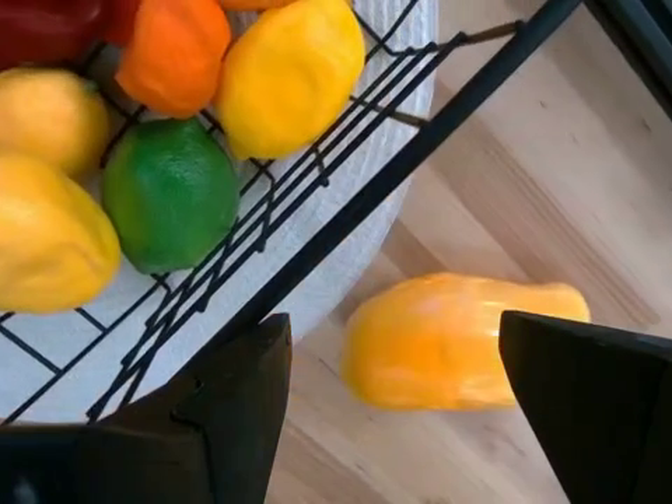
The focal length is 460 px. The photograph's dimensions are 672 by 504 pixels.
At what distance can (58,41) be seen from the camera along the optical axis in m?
0.166

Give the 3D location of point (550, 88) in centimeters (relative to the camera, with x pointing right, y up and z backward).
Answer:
(10.1, 7.6, -20.6)

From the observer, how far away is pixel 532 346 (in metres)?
0.089

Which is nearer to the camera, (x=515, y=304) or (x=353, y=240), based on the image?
(x=515, y=304)

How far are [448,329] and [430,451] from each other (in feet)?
0.365

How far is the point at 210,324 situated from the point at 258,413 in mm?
166

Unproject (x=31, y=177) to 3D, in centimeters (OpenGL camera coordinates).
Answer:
(-9.3, 2.3, -14.2)

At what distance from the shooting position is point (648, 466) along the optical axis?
60 mm

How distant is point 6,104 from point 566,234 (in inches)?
9.54

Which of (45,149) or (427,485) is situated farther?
(427,485)

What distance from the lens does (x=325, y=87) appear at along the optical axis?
0.533ft

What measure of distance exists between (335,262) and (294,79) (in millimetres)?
96

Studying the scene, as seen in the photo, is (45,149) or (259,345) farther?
(45,149)

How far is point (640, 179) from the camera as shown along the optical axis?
0.217 meters

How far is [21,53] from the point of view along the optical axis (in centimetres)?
16.8

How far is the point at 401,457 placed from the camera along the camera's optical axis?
259 mm

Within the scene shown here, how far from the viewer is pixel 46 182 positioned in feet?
0.473

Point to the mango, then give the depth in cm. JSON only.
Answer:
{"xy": [461, 343], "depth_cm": 18.3}
